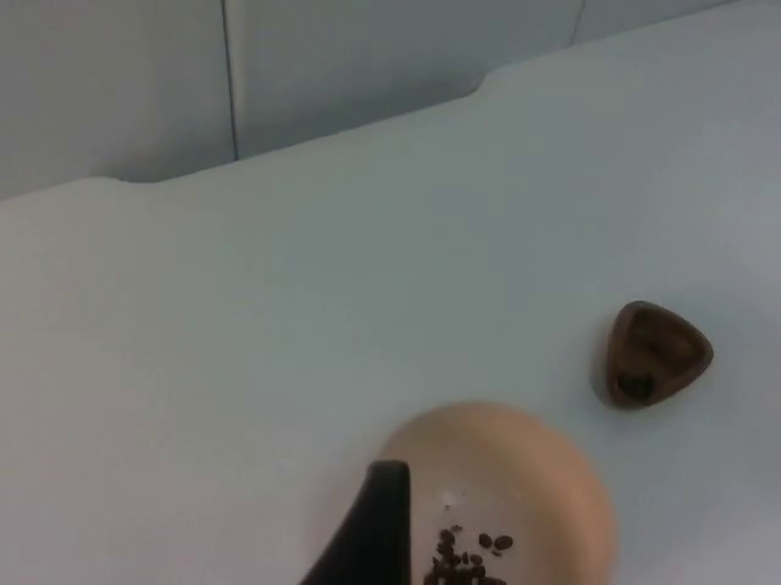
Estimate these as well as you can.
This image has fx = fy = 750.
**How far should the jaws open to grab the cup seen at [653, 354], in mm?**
69 mm.

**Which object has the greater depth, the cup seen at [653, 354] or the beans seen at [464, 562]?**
The cup.

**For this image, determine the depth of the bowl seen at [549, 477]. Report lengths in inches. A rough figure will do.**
19 in.

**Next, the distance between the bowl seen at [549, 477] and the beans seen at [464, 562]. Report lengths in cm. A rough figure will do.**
8 cm.

